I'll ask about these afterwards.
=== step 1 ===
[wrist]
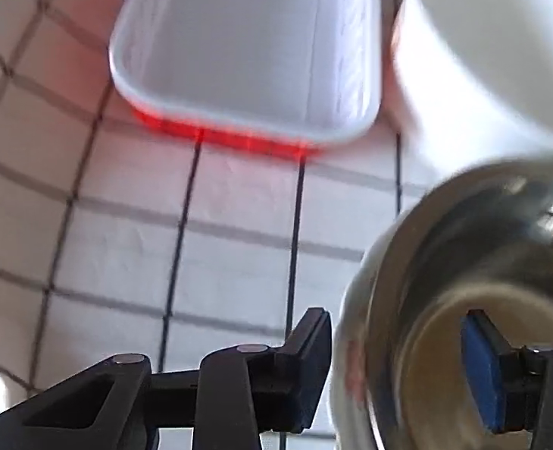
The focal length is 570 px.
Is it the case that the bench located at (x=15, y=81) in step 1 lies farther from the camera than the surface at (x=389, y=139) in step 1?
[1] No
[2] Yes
1
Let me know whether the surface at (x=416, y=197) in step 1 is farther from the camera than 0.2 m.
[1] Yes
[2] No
1
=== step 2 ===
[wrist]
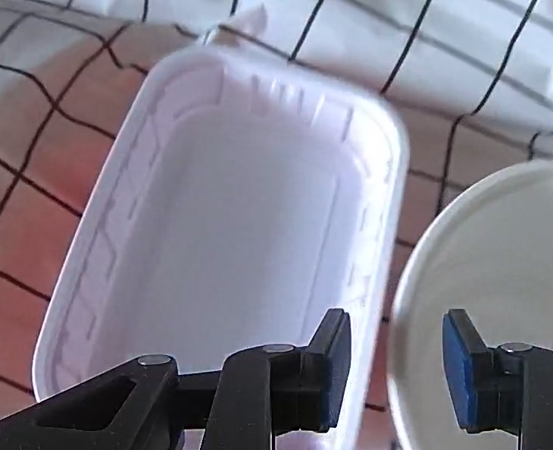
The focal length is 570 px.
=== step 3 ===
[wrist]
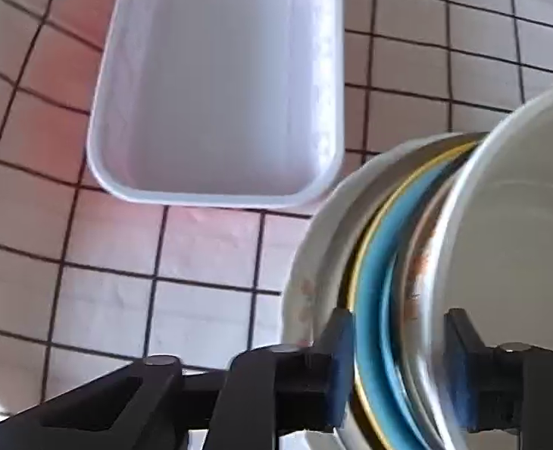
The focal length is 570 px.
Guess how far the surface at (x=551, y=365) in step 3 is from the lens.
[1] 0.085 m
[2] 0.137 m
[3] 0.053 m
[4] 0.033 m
1
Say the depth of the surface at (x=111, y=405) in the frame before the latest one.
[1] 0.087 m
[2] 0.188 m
1
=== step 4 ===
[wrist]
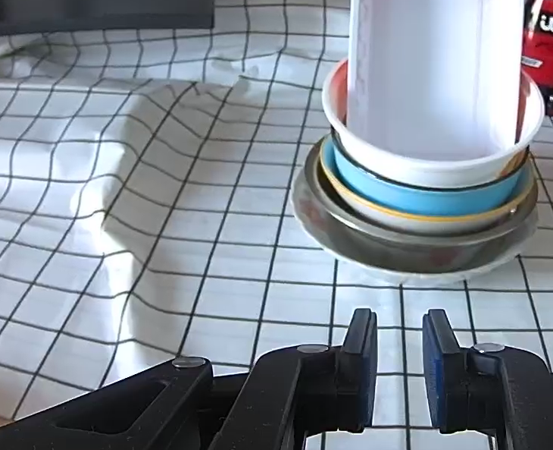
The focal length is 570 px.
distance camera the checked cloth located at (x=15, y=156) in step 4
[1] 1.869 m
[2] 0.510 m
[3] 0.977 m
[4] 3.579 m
2
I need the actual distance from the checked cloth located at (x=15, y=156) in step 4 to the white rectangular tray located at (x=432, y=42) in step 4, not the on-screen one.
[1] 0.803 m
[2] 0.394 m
2
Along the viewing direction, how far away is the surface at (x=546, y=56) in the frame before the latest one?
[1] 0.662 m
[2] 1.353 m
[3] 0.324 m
3
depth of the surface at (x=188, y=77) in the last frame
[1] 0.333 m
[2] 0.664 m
2
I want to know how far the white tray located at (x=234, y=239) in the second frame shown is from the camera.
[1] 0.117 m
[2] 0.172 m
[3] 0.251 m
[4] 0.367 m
3
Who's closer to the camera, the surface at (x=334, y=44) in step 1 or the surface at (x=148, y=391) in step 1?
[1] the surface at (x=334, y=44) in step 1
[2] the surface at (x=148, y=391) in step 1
2
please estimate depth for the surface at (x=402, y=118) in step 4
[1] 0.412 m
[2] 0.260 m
1
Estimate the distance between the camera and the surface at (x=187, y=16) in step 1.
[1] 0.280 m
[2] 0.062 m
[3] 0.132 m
1
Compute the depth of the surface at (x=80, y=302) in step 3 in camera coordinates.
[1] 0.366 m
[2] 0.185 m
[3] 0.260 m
3
